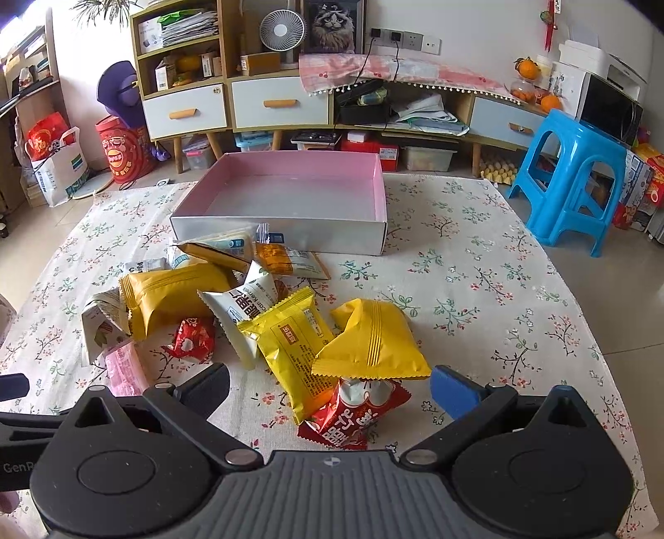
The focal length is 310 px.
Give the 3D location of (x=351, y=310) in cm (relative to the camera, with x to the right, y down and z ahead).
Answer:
(1.4, 1.4, 24.9)

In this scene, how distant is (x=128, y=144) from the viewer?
107.9cm

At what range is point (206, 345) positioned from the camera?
0.749ft

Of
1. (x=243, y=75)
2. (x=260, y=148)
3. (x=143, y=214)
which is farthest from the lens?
(x=260, y=148)

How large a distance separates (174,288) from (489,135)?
126.9 cm

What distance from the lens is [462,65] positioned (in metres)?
1.019

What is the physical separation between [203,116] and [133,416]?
1.250 metres

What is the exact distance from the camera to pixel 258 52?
0.912m

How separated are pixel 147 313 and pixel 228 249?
0.356ft

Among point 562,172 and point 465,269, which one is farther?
point 562,172

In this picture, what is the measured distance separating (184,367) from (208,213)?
0.243m

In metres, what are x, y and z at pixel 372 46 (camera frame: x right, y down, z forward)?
(0.163, -1.040, 0.985)

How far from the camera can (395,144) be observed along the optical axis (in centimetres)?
110.5

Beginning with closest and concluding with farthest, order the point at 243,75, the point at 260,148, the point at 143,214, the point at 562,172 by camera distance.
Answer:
the point at 143,214 → the point at 562,172 → the point at 243,75 → the point at 260,148

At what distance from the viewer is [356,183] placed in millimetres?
457

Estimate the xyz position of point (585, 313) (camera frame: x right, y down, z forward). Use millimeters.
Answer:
(773, 62, 714)

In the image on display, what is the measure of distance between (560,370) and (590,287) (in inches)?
33.81

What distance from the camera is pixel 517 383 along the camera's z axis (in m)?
0.235

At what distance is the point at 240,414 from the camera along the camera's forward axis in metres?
0.218

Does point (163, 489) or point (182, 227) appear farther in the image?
point (182, 227)

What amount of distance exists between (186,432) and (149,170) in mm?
1589

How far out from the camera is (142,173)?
1.211 metres
